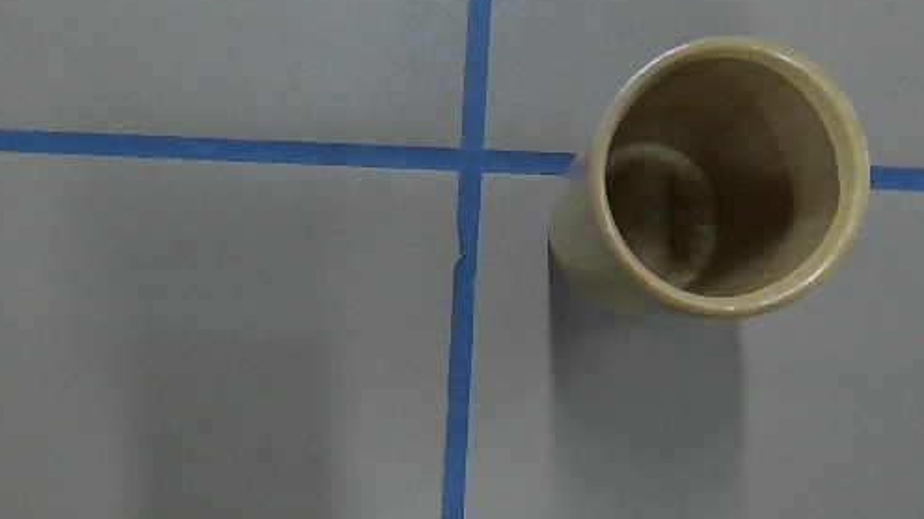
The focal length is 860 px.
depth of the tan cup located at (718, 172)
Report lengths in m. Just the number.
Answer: 0.36
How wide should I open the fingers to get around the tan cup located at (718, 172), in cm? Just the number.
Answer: 8
